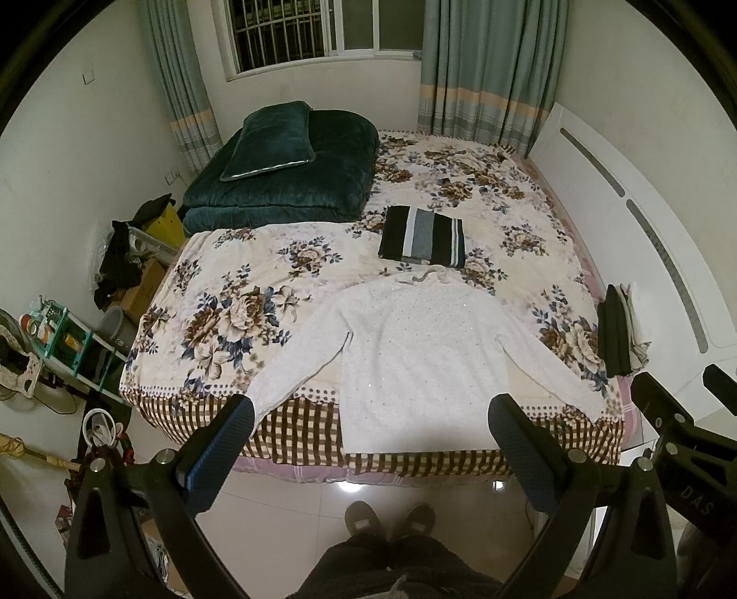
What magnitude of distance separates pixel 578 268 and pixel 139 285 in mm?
2267

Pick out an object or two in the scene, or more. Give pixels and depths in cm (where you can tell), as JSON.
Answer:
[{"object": "pillow", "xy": [270, 140], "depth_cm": 101.8}, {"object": "white long-sleeved sweater", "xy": [422, 355], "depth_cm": 74.7}, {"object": "white headboard", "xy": [645, 221]}, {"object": "flowered bed", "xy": [286, 272], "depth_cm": 92.3}]

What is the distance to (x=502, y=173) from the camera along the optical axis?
1238 mm

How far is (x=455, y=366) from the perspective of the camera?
0.725 metres

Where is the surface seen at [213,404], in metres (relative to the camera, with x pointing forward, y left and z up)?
(0.688, 0.437, -0.259)

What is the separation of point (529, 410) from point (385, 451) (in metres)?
0.407

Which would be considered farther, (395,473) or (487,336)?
(487,336)

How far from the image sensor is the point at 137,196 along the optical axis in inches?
55.95

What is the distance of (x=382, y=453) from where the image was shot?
619 mm

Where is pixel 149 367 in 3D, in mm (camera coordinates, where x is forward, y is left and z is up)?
(762, 764, -191)

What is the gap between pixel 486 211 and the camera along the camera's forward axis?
42.04 inches

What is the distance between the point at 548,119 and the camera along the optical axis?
1.194 m

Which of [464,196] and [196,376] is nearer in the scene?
[196,376]

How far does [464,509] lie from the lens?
0.889 metres

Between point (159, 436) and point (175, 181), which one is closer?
point (159, 436)

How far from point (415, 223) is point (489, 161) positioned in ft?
2.623

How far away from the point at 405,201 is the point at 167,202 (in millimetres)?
1584

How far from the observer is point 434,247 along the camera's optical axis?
3.040 feet
